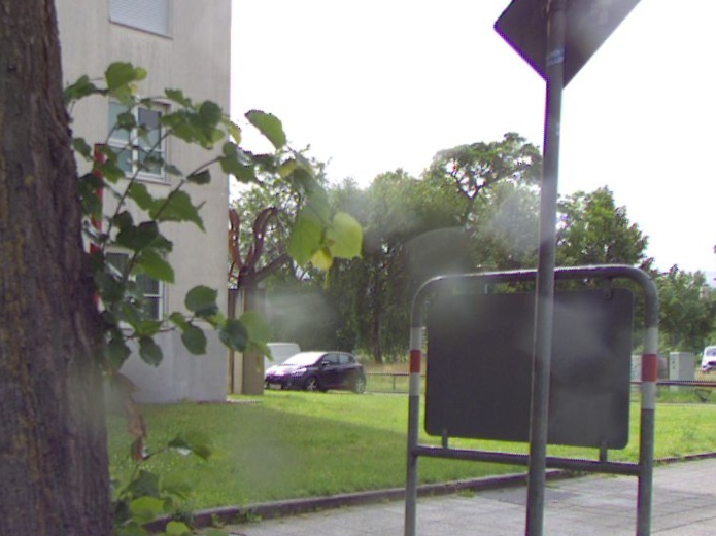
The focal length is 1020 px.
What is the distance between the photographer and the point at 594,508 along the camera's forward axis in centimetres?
957

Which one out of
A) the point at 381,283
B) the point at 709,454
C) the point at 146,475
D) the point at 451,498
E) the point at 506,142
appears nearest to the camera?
the point at 146,475

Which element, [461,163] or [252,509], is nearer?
[252,509]

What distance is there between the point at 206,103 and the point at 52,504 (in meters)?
5.33

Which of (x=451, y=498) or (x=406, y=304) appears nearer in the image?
(x=451, y=498)

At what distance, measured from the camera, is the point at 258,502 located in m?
7.91

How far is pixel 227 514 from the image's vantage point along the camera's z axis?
7634mm

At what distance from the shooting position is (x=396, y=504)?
8904mm

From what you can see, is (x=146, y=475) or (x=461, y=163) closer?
(x=146, y=475)

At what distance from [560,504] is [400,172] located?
57.1 metres

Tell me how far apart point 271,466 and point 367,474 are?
113cm

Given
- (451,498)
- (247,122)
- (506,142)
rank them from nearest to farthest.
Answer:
(247,122) < (451,498) < (506,142)

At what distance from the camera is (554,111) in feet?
13.2

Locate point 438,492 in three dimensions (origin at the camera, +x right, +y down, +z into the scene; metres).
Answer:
(0.72, 2.01, 9.73)

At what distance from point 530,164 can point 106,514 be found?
57.6 meters

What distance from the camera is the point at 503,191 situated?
5612 cm

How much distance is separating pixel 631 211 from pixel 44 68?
6783cm

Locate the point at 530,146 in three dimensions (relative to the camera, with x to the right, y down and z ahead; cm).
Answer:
(945, -655, 6274)

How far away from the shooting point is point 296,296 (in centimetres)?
6132

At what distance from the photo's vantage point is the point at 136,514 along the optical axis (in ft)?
23.1

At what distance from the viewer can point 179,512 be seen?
285 inches

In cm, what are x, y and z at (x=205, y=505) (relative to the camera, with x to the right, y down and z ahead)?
(-113, 171, 750)

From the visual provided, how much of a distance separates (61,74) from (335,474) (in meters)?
7.46
